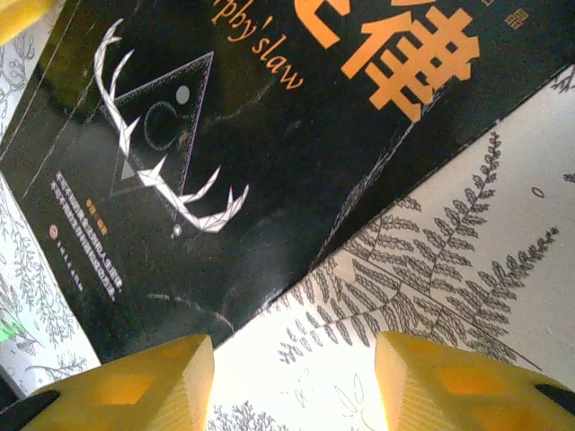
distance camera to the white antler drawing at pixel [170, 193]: 12.2 centimeters.
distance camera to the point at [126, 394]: 7.2 centimeters.
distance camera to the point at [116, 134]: 13.3 centimeters.
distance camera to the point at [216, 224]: 11.4 centimeters.
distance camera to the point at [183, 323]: 12.5 centimeters.
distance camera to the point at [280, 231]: 10.4 centimeters.
